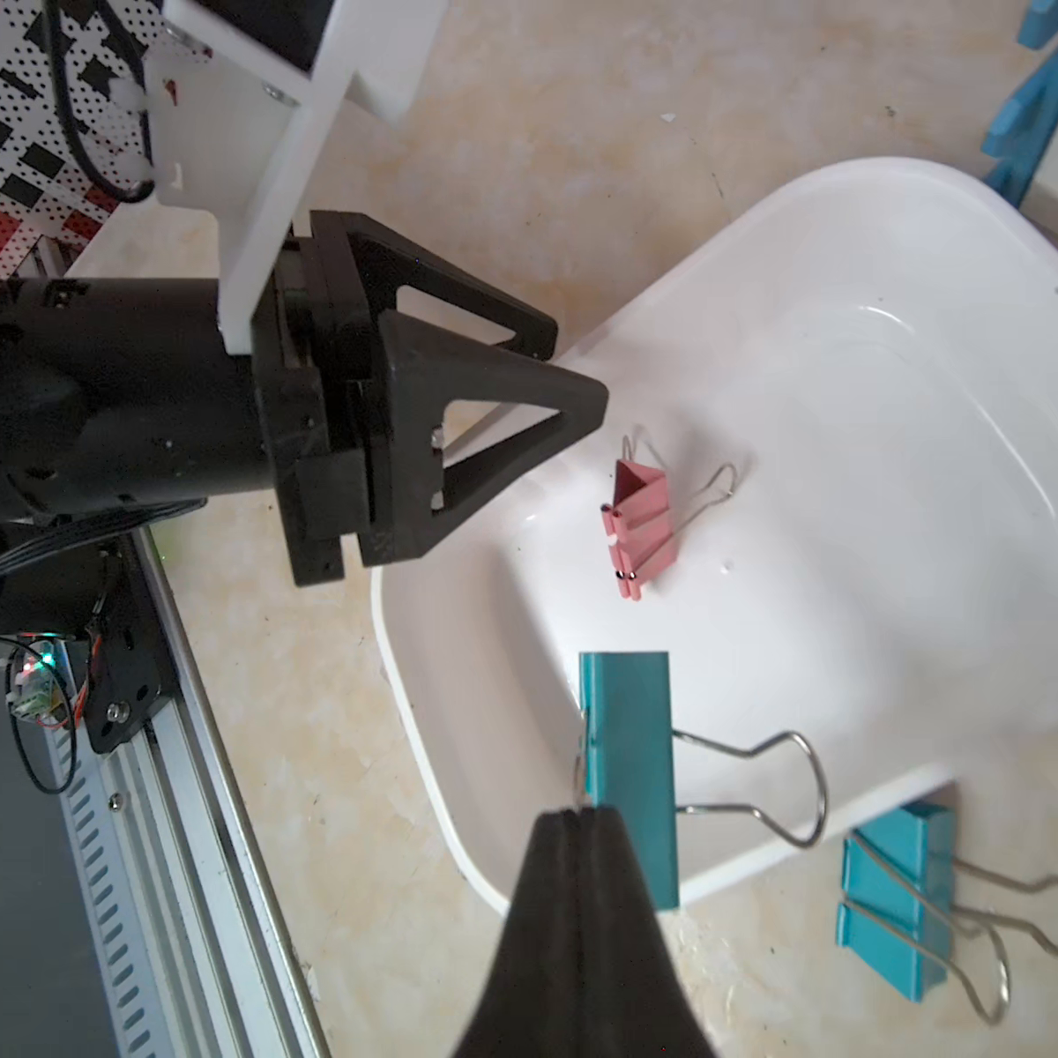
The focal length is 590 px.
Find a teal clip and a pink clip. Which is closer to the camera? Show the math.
Teal clip: at (898, 916), depth: about 18.7 cm
Pink clip: at (640, 512), depth: about 21.9 cm
Comparison: 18.7 < 21.9
Answer: teal clip
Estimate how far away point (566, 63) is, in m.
0.322
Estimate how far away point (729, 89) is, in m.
0.282
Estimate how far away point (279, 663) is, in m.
0.333
